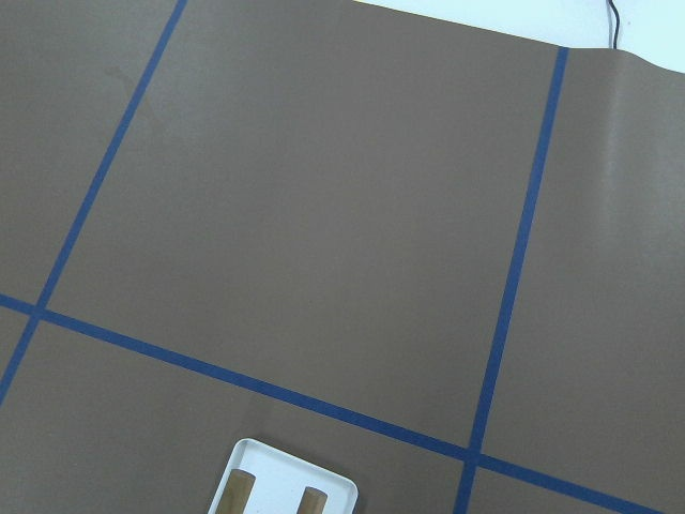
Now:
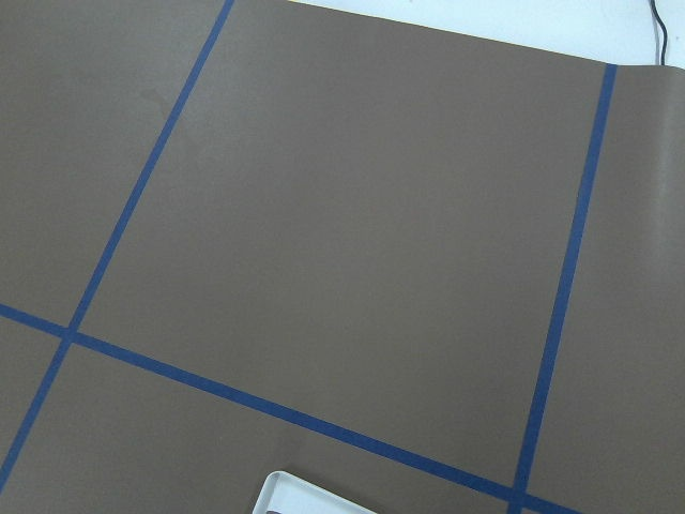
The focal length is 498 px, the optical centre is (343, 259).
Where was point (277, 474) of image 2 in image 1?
[245, 442]
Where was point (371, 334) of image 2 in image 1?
[335, 307]
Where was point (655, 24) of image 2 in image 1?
[609, 8]
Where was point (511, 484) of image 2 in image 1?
[466, 445]
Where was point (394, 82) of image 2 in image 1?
[357, 63]
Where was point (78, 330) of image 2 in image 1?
[46, 307]
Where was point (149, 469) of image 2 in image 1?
[120, 440]
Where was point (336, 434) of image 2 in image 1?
[302, 402]
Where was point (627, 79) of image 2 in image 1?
[578, 62]
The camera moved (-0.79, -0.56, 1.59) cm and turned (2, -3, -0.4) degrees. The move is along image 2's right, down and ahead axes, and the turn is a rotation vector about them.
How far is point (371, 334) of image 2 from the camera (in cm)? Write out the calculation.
In image 1: (335, 307)
Lens distortion: small
Corrected for the turn = (335, 307) rotated by (-2, 3, 0.4) degrees = (361, 325)
Disparity in x = 361 − 371 = -10 px
Pixels from centre = 361 − 343 = 18 px
Depth = (focal length × move right − pixels from centre × move ahead) / disparity = (498 × (-0.79) − 18 × 1.59) / (-10) = (-393.42 − 28.62) / (-10) = -422.04 / (-10) = 42.2 cm
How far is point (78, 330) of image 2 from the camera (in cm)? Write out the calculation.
In image 1: (46, 307)
Lens distortion: small
Corrected for the turn = (46, 307) rotated by (-2, 3, 0.4) degrees = (79, 321)
Disparity in y = 321 − 330 = -9 px, too small to triangulate
Depth by eye ≈ 45.2 cm
